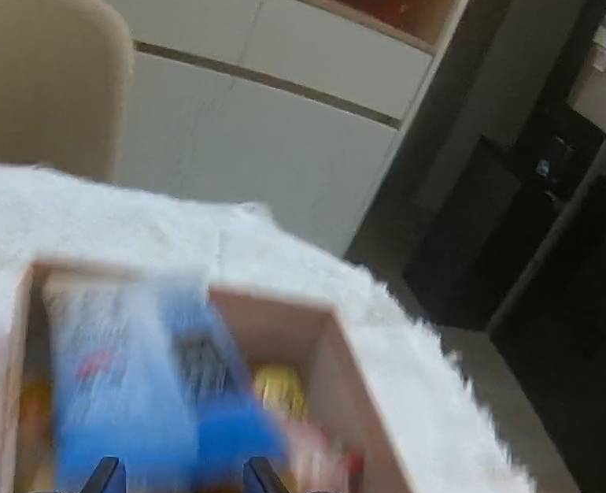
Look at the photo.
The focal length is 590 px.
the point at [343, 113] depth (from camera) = 1.28 m
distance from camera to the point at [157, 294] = 0.29 m
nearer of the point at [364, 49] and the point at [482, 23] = the point at [364, 49]
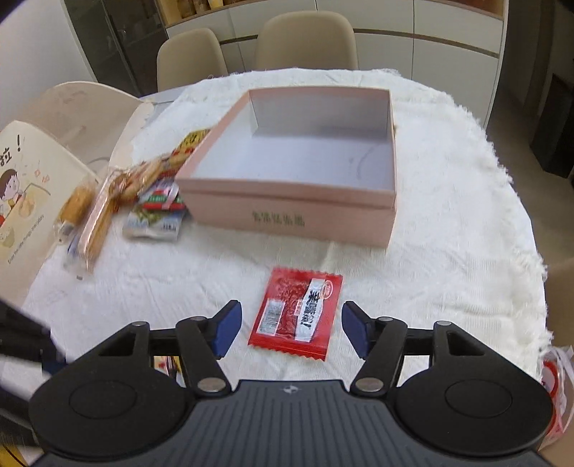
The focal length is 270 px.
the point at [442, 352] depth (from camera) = 0.06 m
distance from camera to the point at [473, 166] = 0.26 m
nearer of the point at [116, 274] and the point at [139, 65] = the point at [116, 274]
